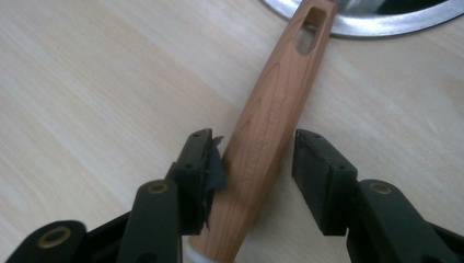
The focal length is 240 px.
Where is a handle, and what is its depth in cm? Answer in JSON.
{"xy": [265, 128], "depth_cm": 9.2}
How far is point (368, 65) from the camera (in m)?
0.115
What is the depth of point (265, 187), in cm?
9.3
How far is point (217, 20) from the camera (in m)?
0.127
